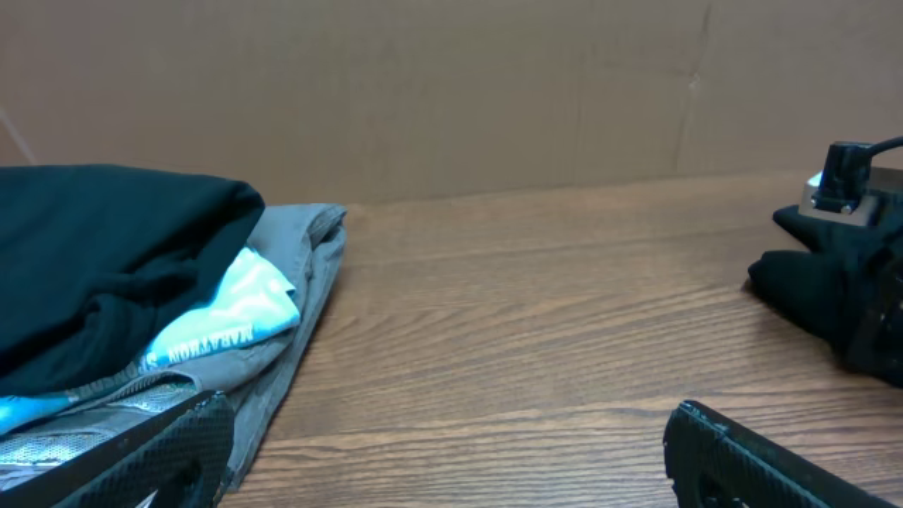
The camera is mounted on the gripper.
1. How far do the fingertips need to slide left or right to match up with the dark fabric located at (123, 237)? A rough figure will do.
left by 0.21 metres
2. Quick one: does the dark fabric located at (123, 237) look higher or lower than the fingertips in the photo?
higher
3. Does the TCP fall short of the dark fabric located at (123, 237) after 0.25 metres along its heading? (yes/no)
no
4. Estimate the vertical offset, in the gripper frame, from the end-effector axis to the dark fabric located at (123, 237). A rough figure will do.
down by 0.04 metres
